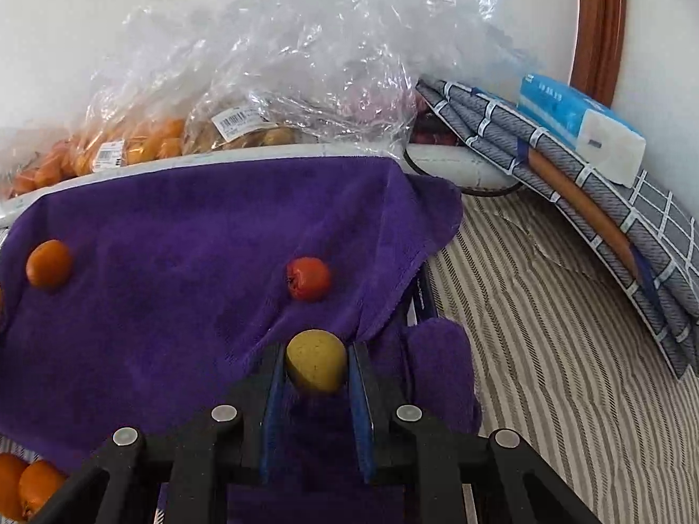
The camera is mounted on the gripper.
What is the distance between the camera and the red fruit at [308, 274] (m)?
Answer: 0.163m
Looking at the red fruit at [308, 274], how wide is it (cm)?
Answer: 2.3cm
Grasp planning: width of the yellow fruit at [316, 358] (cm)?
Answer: 2.1cm
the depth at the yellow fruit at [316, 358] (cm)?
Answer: 10.7cm
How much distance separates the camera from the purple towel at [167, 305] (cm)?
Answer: 17.3cm
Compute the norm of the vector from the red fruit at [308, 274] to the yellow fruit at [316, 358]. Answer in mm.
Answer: 62mm
